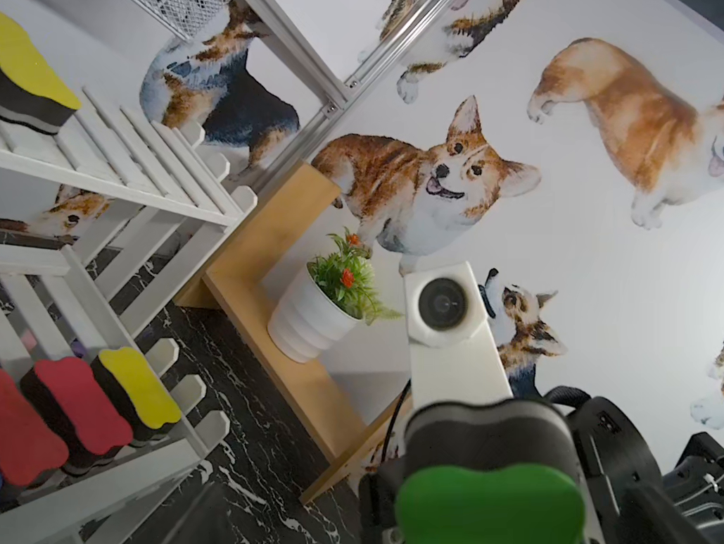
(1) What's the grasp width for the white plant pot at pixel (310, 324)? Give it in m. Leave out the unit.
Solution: 0.105
